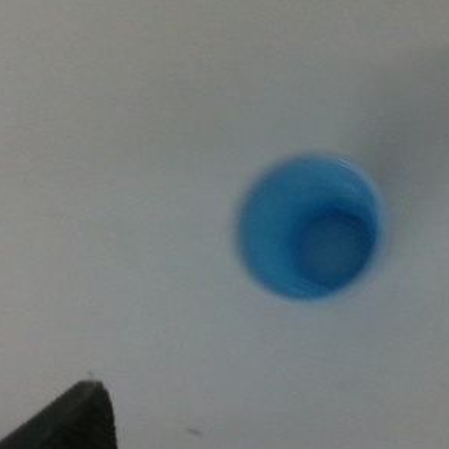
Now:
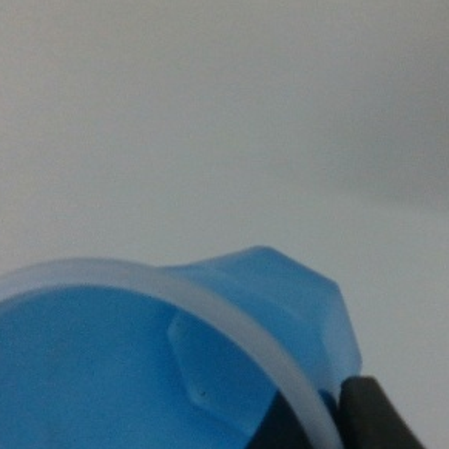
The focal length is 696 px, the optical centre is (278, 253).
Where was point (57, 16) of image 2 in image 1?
out of view
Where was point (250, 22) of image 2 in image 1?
[52, 148]
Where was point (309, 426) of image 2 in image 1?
on the gripper
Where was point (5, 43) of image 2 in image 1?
out of view
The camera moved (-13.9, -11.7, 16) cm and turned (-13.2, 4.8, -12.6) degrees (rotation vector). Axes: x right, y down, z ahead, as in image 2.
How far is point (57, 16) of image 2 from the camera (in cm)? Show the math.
Same point in image 1: out of view, so can't triangulate
Estimated depth ≈ 24.6 cm
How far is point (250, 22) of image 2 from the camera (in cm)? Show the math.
Same point in image 1: (52, 148)
Lens distortion: small
Corrected for the turn = (52, 148) rotated by (13.2, -4.8, 12.6) degrees = (17, -91)
Parallax in x = 17 − 250 = -233 px
Pixels from centre = 17 − 278 = -261 px
Depth = (focal length × move right − pixels from centre × move ahead) / parallax = (696 × (-13.9) − (-261) × 16) / (-233) = (-9674.4 − (-4176)) / (-233) = -5498.4 / (-233) = 23.6 cm
